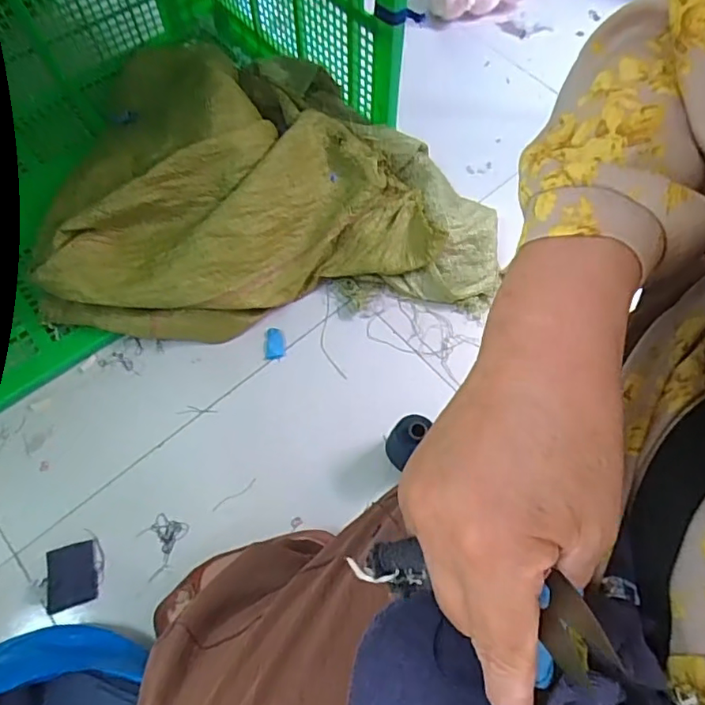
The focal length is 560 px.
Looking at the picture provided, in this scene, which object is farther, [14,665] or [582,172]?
[14,665]

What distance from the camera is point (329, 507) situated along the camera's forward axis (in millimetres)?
768

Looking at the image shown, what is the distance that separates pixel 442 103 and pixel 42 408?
0.912m

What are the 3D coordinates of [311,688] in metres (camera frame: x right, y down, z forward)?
(-0.018, 0.152, 0.251)

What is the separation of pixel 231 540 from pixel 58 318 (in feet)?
1.399

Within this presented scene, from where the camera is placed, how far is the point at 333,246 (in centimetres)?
90.6

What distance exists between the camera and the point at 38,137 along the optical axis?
1044 millimetres

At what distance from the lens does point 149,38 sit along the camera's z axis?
112.6 cm

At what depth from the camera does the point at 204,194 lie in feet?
2.755

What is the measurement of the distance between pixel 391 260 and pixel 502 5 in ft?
2.448

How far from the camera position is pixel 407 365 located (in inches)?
33.78

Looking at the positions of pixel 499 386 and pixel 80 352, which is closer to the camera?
pixel 499 386

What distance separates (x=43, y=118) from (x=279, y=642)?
1104 mm

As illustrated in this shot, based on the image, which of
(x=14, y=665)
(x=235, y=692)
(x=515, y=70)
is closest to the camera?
(x=235, y=692)

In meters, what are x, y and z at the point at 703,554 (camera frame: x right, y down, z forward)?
(0.147, 0.085, 0.233)

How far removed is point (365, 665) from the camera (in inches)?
8.69

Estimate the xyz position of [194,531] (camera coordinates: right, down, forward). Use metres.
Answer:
(-0.214, 0.243, 0.753)

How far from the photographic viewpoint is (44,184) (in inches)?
39.98

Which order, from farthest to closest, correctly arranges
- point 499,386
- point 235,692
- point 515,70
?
point 515,70, point 235,692, point 499,386

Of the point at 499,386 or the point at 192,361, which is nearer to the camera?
the point at 499,386

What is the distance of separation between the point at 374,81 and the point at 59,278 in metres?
0.571

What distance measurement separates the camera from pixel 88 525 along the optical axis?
75.5cm
